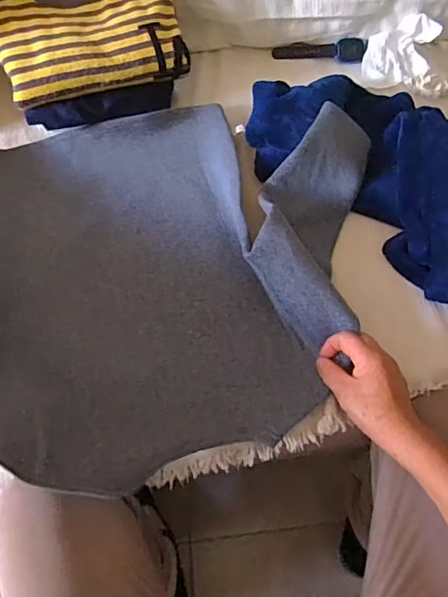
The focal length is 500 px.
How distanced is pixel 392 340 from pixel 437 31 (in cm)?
54.8

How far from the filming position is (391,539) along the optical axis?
20.09 inches

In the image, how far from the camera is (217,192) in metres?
0.66

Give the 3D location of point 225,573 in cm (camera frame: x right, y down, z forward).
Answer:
(0.4, 42.8, 84.5)

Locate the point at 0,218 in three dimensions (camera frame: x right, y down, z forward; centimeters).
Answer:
(-25.1, -9.2, 56.2)

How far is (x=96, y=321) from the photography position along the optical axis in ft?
1.78

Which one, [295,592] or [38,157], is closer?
[38,157]

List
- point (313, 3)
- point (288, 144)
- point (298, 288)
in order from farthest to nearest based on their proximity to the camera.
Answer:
point (313, 3), point (288, 144), point (298, 288)

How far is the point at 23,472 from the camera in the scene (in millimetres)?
414

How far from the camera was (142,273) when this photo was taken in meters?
0.59

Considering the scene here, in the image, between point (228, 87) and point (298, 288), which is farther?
point (228, 87)

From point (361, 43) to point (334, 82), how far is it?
15.6cm

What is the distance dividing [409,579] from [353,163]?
460 mm

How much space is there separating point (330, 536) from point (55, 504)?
530mm

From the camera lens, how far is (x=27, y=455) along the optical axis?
42.4 cm

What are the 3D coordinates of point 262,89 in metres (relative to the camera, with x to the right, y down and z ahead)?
(0.056, -0.304, 0.685)

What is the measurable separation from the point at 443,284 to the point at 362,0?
1.588 ft

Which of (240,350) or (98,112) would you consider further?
(98,112)

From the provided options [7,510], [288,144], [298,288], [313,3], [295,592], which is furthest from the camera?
[295,592]

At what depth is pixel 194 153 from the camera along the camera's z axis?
2.264ft

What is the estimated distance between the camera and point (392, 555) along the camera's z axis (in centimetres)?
50.3

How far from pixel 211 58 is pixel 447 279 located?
528mm

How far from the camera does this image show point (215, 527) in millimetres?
861
